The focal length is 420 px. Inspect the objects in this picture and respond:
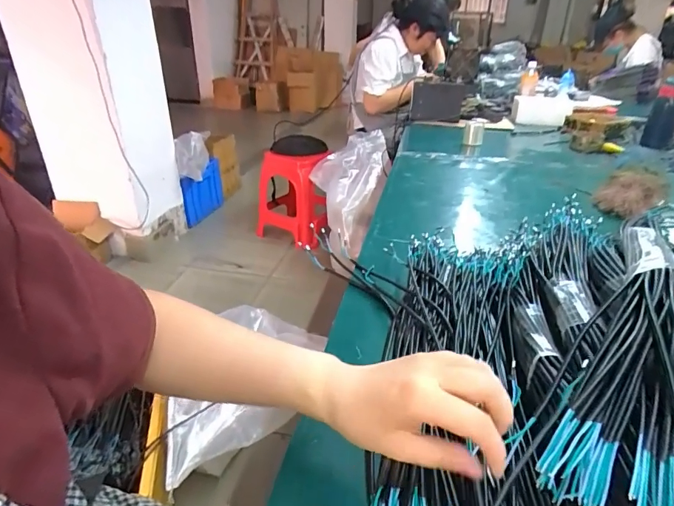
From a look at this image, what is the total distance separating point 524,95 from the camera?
1642 mm

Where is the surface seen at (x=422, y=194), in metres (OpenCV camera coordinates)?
(0.191, -0.130, 0.928)

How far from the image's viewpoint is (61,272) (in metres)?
0.20

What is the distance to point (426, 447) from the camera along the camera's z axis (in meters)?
0.27

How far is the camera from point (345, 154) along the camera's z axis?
1.80m

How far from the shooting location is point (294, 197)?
216.3 centimetres

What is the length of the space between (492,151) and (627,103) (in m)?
1.06

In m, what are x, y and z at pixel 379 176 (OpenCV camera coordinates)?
(0.187, -0.337, 1.826)

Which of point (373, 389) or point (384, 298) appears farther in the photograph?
point (384, 298)

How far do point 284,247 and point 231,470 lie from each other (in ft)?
4.00

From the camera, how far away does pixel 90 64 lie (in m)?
1.52

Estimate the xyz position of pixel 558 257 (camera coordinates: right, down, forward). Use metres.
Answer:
(0.267, 0.005, 0.497)

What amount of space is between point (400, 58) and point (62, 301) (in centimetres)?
201.8

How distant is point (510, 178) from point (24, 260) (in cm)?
99.5

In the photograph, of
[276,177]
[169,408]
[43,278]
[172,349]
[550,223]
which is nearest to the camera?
[43,278]

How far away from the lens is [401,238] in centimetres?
68.4

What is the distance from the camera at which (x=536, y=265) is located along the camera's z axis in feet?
1.72

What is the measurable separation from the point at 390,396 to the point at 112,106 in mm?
1766

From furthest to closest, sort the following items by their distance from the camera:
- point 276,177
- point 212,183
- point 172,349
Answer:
point 212,183
point 276,177
point 172,349

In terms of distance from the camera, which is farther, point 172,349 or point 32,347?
point 172,349

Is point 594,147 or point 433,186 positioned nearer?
point 433,186

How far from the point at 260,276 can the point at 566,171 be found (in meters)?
1.25

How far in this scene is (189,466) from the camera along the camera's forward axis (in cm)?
92.3
